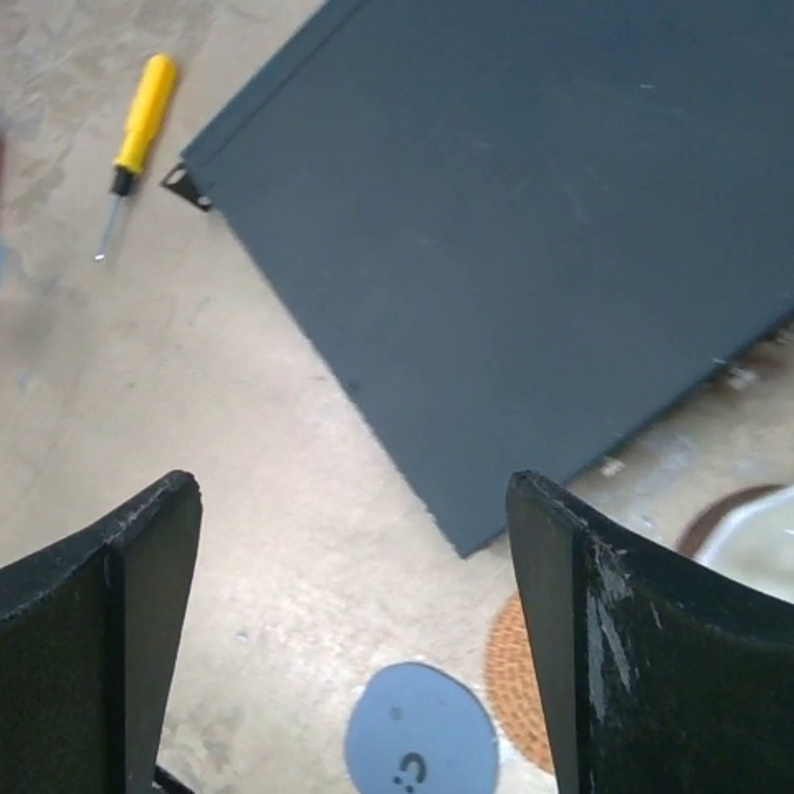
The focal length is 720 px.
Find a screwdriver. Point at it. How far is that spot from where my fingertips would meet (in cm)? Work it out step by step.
Where the fingertips would meet: at (353, 482), depth ~ 15.0 cm
Screwdriver: at (159, 73), depth ~ 48.2 cm
Ahead = object depth - fingertip depth = 48.2 - 15.0 = 33.2 cm
Right of the fingertips ~ -13.4 cm
Down from the fingertips ~ -24.1 cm
Straight-line distance = sqrt(ahead**2 + right**2 + down**2) = sqrt(33.2**2 + (-13.4)**2 + (-24.1)**2) = 43.2 cm
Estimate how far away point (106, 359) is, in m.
0.490
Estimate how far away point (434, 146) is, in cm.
36.1
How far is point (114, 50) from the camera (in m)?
0.522
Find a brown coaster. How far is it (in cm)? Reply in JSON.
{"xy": [510, 679], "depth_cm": 35.4}
